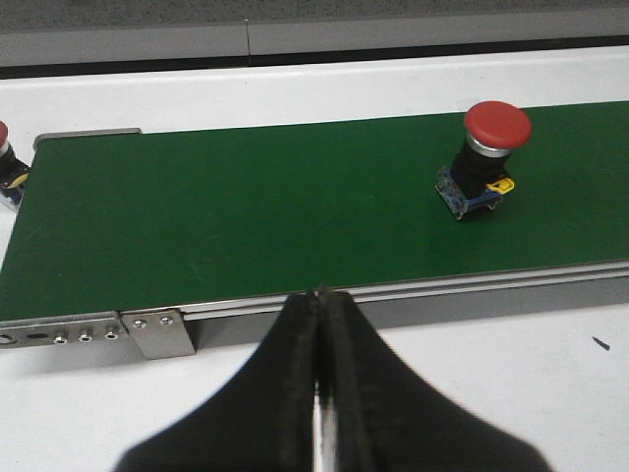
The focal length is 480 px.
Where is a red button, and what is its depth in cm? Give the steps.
Location: (498, 125)
Opposite edges: (465, 125), (531, 125)
Size in pixels = 531 - 465 = 66 px
Physical size ≈ 3.7 cm
Distance from the camera = focal length × physical size / size in pixels = 480 × 3.7 / 66 = 26.9 cm
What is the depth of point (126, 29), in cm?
47.9
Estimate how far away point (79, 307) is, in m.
0.28
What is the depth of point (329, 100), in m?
0.50
